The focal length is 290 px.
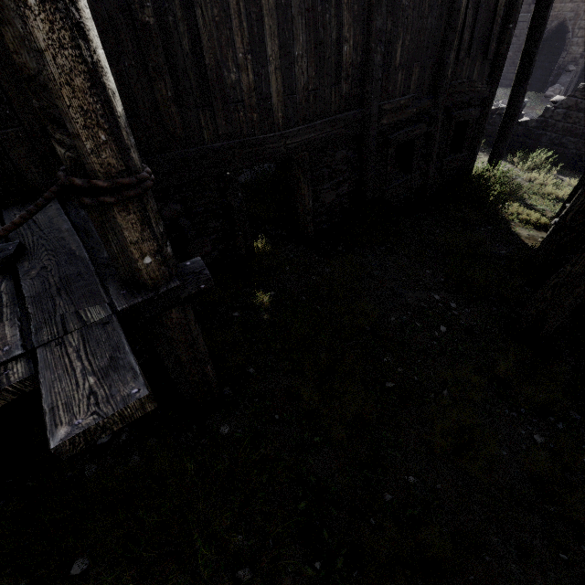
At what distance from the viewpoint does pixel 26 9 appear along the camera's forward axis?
1274 mm

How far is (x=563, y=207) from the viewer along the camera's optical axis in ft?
24.0

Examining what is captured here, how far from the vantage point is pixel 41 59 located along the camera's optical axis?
1.38 metres

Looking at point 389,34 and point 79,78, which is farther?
point 389,34

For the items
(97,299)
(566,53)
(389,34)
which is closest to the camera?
(97,299)

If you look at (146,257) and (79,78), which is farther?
(146,257)

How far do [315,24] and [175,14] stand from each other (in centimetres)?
209

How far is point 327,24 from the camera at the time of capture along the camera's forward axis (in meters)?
4.38

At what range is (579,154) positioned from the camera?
40.1ft

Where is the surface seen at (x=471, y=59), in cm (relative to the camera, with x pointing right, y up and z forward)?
(414, 538, 677)

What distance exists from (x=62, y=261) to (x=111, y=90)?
4.93ft

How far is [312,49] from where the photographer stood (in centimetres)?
442

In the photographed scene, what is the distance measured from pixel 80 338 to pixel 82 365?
232 millimetres

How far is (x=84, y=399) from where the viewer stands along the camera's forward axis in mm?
1646

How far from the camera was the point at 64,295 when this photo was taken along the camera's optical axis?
2211 millimetres

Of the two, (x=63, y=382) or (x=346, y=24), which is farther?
(x=346, y=24)

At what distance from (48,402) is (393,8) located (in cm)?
701

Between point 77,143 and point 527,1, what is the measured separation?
103ft

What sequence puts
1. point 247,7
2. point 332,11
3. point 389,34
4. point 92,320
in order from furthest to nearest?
point 389,34
point 332,11
point 247,7
point 92,320

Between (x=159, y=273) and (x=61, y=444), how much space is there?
120 centimetres

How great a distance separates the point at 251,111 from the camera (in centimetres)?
430

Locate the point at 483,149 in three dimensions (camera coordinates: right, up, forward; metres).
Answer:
(8.97, 6.70, 13.70)

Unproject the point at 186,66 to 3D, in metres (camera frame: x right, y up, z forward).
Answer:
(-1.30, 2.76, 3.57)
